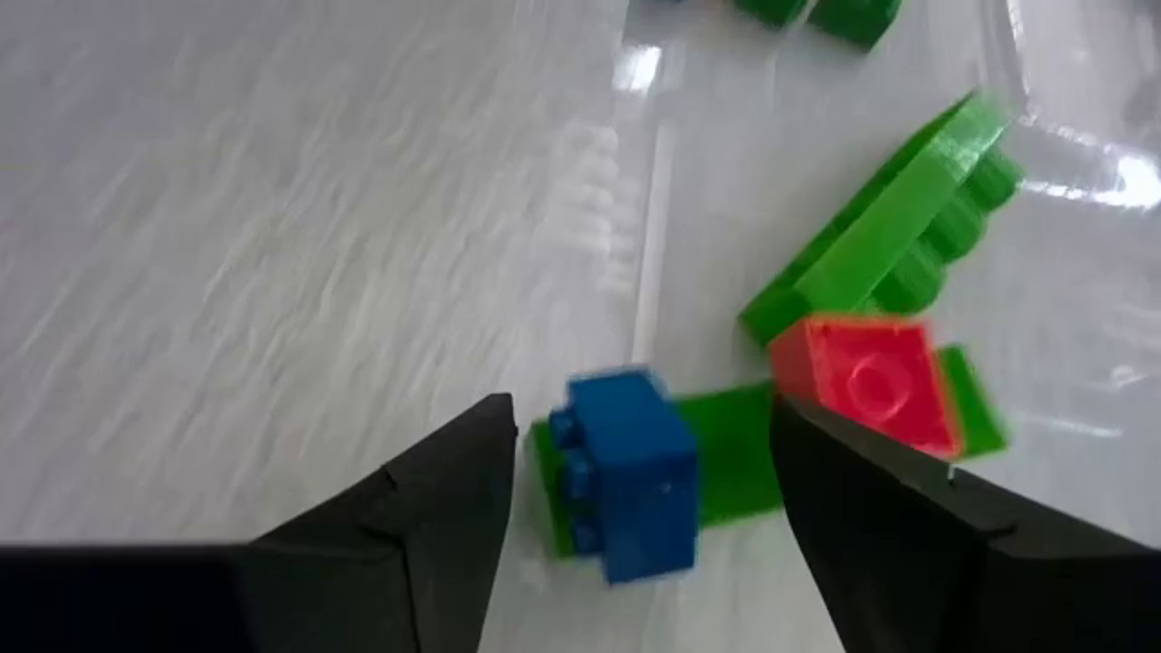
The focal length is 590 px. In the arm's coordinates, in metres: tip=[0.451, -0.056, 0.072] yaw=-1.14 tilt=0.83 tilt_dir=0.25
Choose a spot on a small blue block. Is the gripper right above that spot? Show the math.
Small blue block: pixel (626, 476)
Where the gripper would land: (629, 431)
Offset right in the picture ≈ -0.001 m
Offset up in the picture ≈ -0.009 m
Picture right, in the arm's axes = (cos(yaw), sin(yaw)) = (cos(-1.14), sin(-1.14)) = (0.418, -0.909)
Picture up, in the arm's axes = (-sin(yaw), cos(yaw)) = (0.909, 0.418)
Move = offset right × picture right + offset up × picture up = -0.001 × (0.418, -0.909) + (-0.009) × (0.909, 0.418) = (-0.009, -0.003) m
Target = tip + move = (0.451, -0.056) + (-0.009, -0.003) = (0.442, -0.059) m
Distance to move = √((-0.009)² + (-0.003)²) = 0.009 m
Lined up (within 0.02 m)? 0.009 < 0.02, so yes
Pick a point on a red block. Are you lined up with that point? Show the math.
Red block: pixel (871, 378)
Where the gripper would land: (629, 431)
Offset right in the picture ≈ 0.059 m
Offset up in the picture ≈ 0.017 m
Picture right, in the arm's axes = (cos(yaw), sin(yaw)) = (cos(-1.14), sin(-1.14)) = (0.418, -0.909)
Picture up, in the arm's axes = (-sin(yaw), cos(yaw)) = (0.909, 0.418)
Move = offset right × picture right + offset up × picture up = 0.059 × (0.418, -0.909) + 0.017 × (0.909, 0.418) = (0.040, -0.047) m
Target = tip + move = (0.451, -0.056) + (0.040, -0.047) = (0.491, -0.103) m
Distance to move = √(0.040² + (-0.047)²) = 0.062 m
Lined up (within 0.02 m)? 0.062 ≥ 0.02, so no
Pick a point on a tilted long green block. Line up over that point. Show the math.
Tilted long green block: pixel (889, 227)
Where the gripper would land: (629, 431)
Offset right in the picture ≈ 0.098 m
Offset up in the picture ≈ 0.081 m
Picture right, in the arm's axes = (cos(yaw), sin(yaw)) = (cos(-1.14), sin(-1.14)) = (0.418, -0.909)
Picture up, in the arm's axes = (-sin(yaw), cos(yaw)) = (0.909, 0.418)
Move = offset right × picture right + offset up × picture up = 0.098 × (0.418, -0.909) + 0.081 × (0.909, 0.418) = (0.115, -0.055) m
Target = tip + move = (0.451, -0.056) + (0.115, -0.055) = (0.566, -0.111) m
Distance to move = √(0.115² + (-0.055)²) = 0.127 m
Lined up before moving (within 0.02 m)? 0.127 ≥ 0.02, so no
